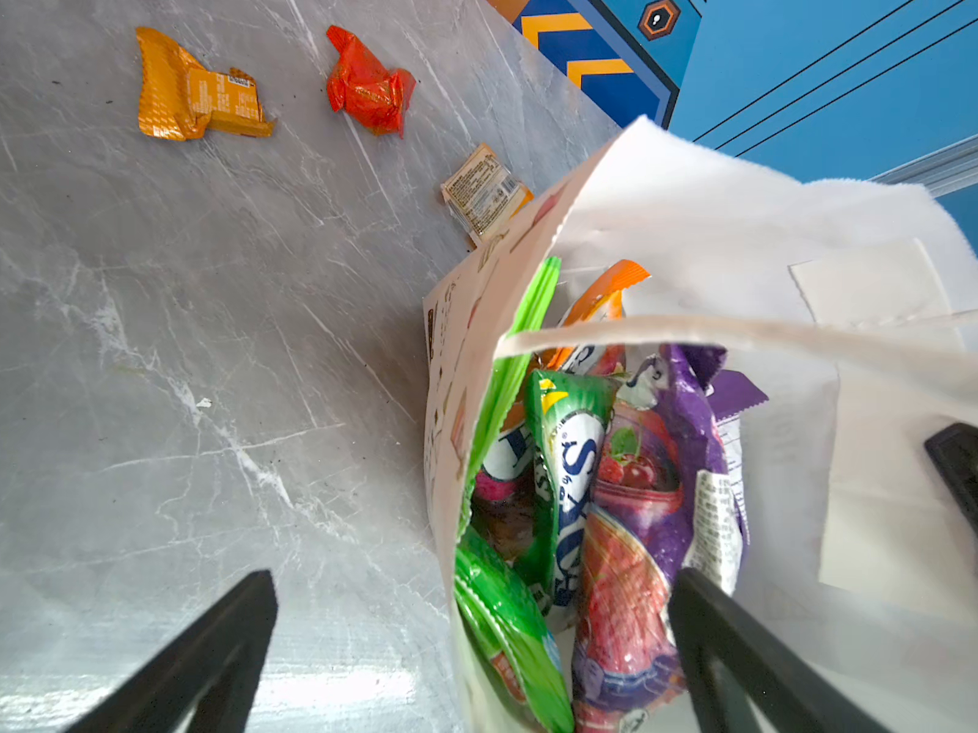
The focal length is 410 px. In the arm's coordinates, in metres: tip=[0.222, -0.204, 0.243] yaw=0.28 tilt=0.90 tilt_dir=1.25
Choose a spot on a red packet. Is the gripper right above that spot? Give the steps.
Red packet: pixel (370, 86)
Going straight down, the gripper lands at: (269, 510)
Offset right in the image ≈ 0.037 m
Offset up in the image ≈ 0.312 m
Image right, in the arm's axes = (cos(yaw), sin(yaw)) = (cos(0.28), sin(0.28)) = (0.961, 0.276)
Image up, in the arm's axes = (-sin(yaw), cos(yaw)) = (-0.276, 0.961)
Move = offset right * image right + offset up * image up = 0.037 * (0.961, 0.276) + 0.312 * (-0.276, 0.961) = (-0.051, 0.310) m
New position = tip + move = (0.222, -0.204) + (-0.051, 0.310) = (0.171, 0.106) m
Length of the move = sqrt((-0.051)^2 + 0.310^2) = 0.314 m
Lined up (within 0.02 m)? 0.314 >= 0.02, so no
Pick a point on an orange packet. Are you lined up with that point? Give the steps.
Orange packet: pixel (189, 96)
Going straight down, the gripper lands at: (269, 510)
Offset right in the image ≈ -0.079 m
Offset up in the image ≈ 0.258 m
Image right, in the arm's axes = (cos(yaw), sin(yaw)) = (cos(0.28), sin(0.28)) = (0.961, 0.276)
Image up, in the arm's axes = (-sin(yaw), cos(yaw)) = (-0.276, 0.961)
Move = offset right * image right + offset up * image up = -0.079 * (0.961, 0.276) + 0.258 * (-0.276, 0.961) = (-0.147, 0.226) m
New position = tip + move = (0.222, -0.204) + (-0.147, 0.226) = (0.075, 0.022) m
Length of the move = sqrt((-0.147)^2 + 0.226^2) = 0.270 m
Lined up (within 0.02 m)? 0.270 >= 0.02, so no
